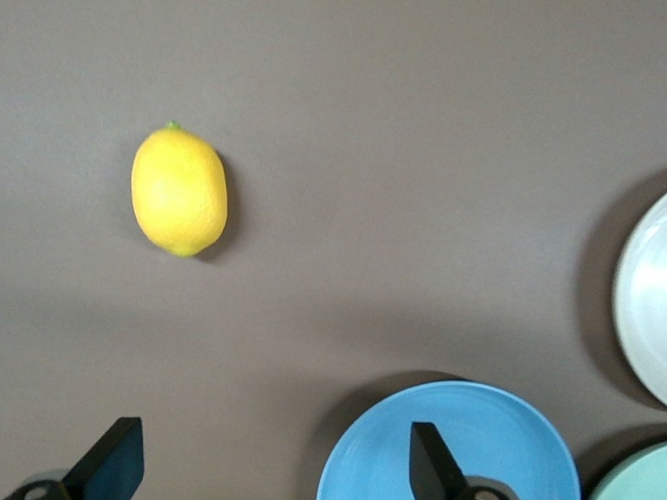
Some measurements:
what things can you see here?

there's a lemon, a blue plate, parts of a white plate and a mint green one, and two black gripper fingers.

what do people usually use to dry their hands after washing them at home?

a hand towel

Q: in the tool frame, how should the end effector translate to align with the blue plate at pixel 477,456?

143 mm to the right, then 97 mm down.

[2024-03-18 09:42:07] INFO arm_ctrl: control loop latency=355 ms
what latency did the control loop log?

355 ms

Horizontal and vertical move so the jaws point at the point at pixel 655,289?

276 mm to the right, then 33 mm up.

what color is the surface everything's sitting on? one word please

gray

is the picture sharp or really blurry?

it's fairly sharp, with soft shadows around the objects.

